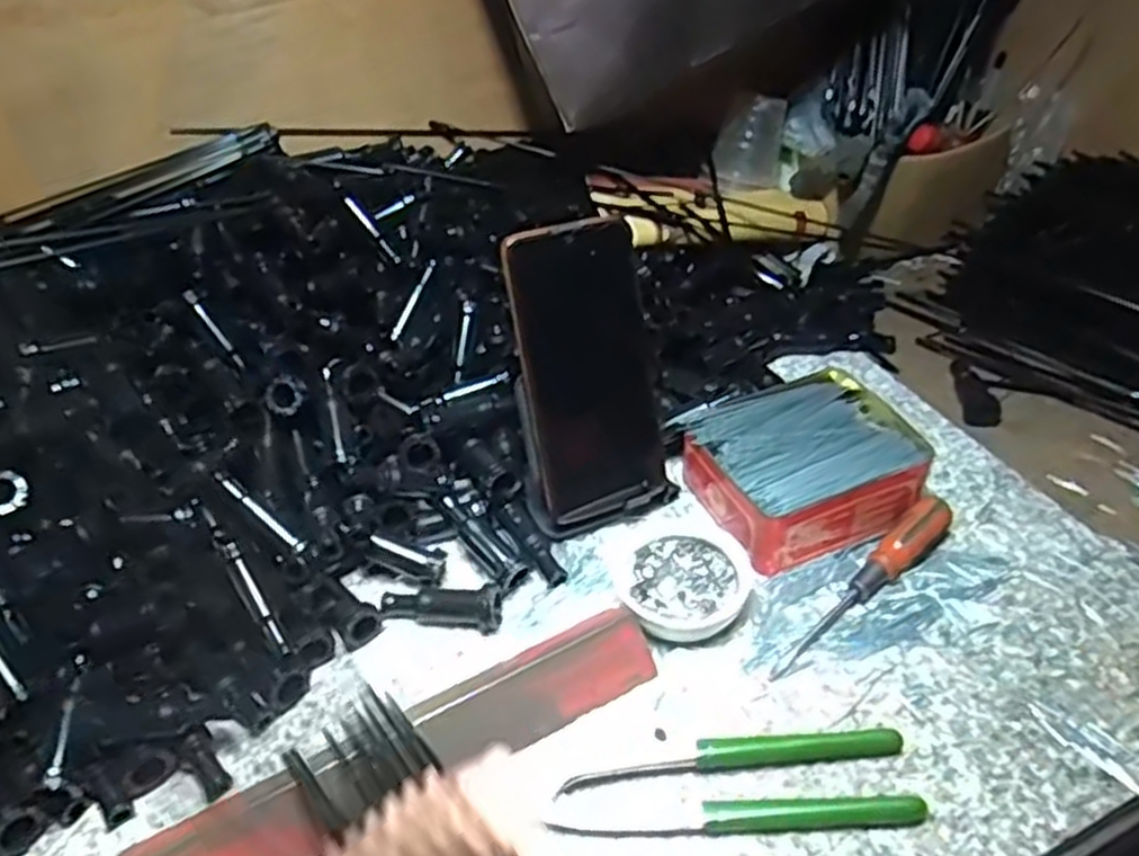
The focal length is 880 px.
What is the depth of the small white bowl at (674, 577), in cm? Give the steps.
Edges: (615, 583), (754, 583)
True span parallel to the image plane ≈ 7.8 cm
Apparent span = 754 − 615 = 139 px
Distance from the camera = focal length × true span / apparent span = 880 × 7.8 / 139 = 49.4 cm
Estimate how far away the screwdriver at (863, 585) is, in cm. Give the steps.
Edges: (770, 680), (947, 503)
True span parallel to the image plane ≈ 13.8 cm
Apparent span = √((947 − 770)² + (680 − 503)²) = 250 px
Distance from the camera = focal length × true span / apparent span = 880 × 13.8 / 250 = 48.6 cm
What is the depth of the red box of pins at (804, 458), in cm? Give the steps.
Edges: (701, 504), (913, 428)
True span parallel to the image plane ≈ 13.8 cm
Apparent span = √((913 − 701)² + (504 − 428)²) = 225 px
Distance from the camera = focal length × true span / apparent span = 880 × 13.8 / 225 = 54.0 cm
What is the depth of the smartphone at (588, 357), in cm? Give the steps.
Edges: (552, 225), (602, 526)
True span parallel to the image plane ≈ 17.7 cm
Apparent span = √((602 − 552)² + (526 − 225)²) = 305 px
Distance from the camera = focal length × true span / apparent span = 880 × 17.7 / 305 = 51.1 cm
